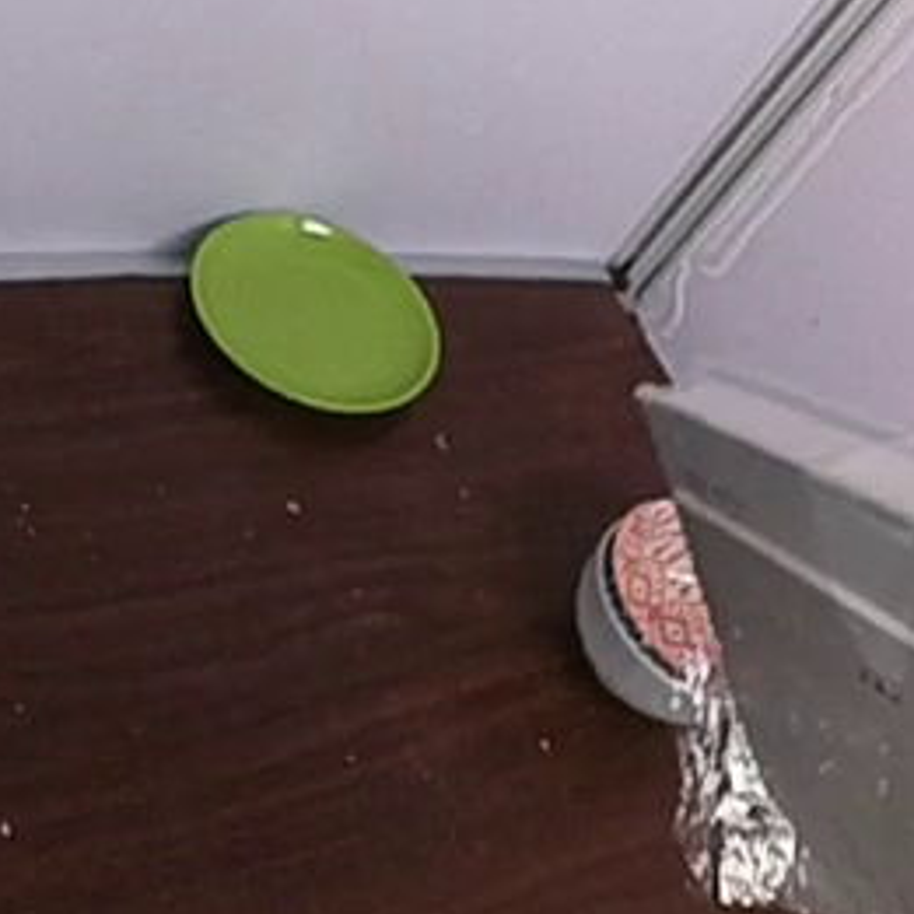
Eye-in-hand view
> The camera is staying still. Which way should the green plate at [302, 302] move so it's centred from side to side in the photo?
Right
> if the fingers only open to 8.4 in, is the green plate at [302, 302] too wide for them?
Nope
